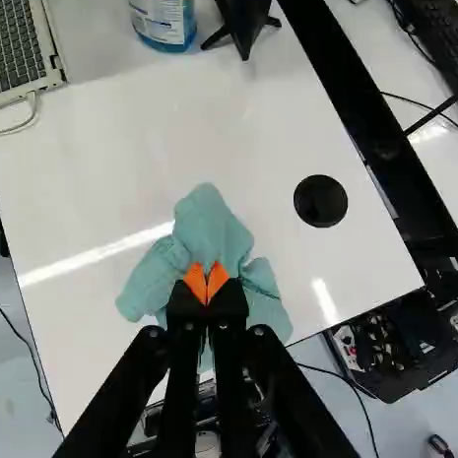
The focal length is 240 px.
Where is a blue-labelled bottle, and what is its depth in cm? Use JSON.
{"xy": [162, 18], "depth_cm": 36.5}
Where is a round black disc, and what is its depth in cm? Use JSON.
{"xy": [319, 201], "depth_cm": 38.8}
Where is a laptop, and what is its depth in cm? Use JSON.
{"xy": [10, 44], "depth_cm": 41.4}
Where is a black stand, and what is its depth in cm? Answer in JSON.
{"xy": [245, 15], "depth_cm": 32.9}
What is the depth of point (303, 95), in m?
0.418
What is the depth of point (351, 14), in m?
0.435
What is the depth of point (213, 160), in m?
0.400
